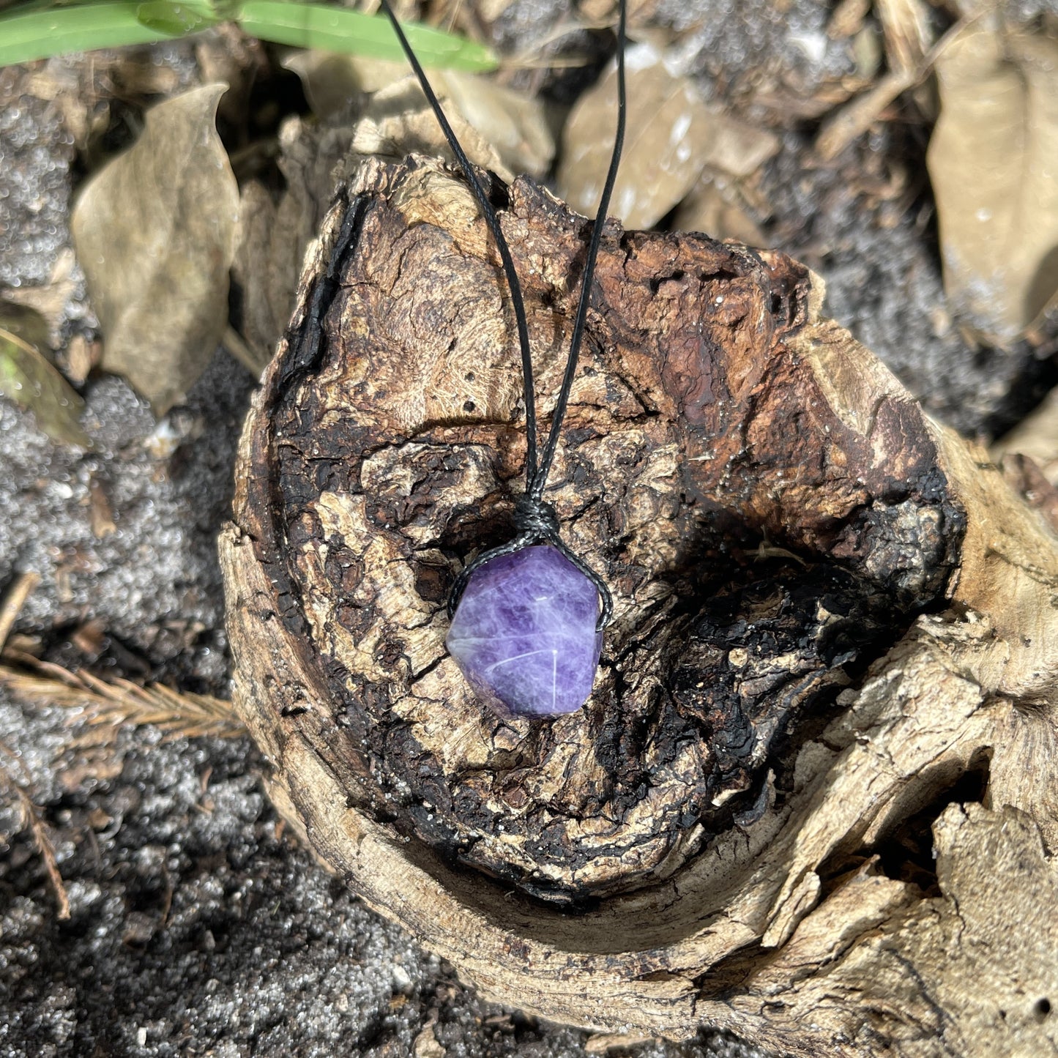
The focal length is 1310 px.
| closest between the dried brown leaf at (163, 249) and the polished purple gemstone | The polished purple gemstone. |
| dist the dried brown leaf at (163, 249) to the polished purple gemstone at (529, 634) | 10.3 centimetres. |
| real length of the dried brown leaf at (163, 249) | 5.6 centimetres. |
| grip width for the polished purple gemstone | 2.1 centimetres. |
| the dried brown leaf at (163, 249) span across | 2.8 centimetres. |
